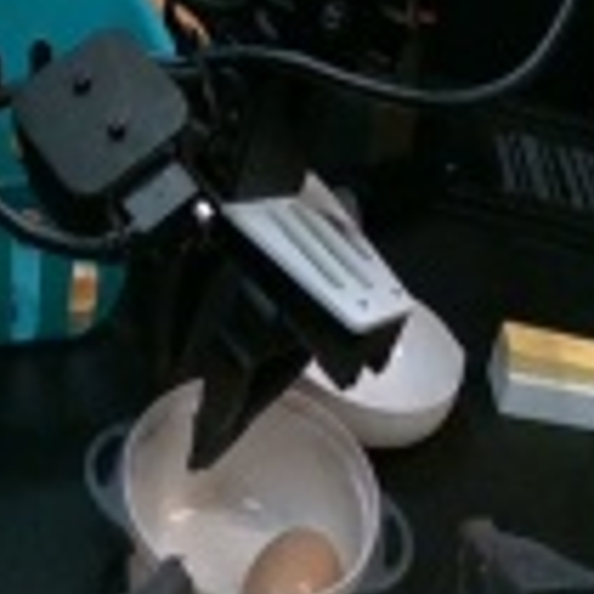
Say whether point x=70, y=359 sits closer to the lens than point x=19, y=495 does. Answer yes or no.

No

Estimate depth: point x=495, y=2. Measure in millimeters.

1056 mm

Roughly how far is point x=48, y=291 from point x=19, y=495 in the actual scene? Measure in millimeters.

105 mm

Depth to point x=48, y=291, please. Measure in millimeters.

541 mm

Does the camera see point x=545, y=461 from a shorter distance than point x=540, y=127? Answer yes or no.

Yes

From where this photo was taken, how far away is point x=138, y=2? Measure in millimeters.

561 mm

